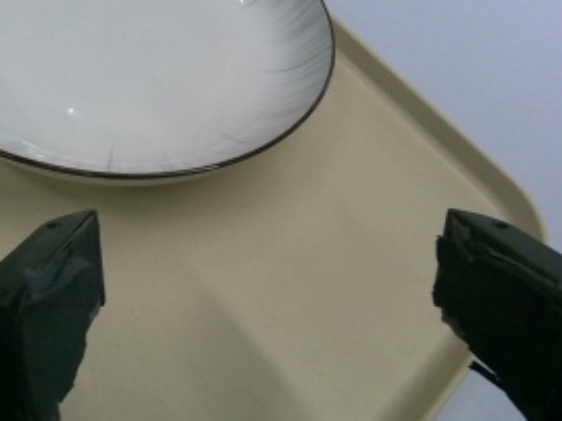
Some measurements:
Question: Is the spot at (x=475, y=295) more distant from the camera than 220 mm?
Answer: no

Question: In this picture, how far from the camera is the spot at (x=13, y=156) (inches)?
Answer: 4.8 in

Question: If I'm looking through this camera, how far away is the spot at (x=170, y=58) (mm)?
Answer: 200 mm

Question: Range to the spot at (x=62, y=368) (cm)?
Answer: 7.2 cm

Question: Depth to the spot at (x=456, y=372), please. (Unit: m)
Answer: 0.162 m

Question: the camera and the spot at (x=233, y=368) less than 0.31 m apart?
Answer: yes

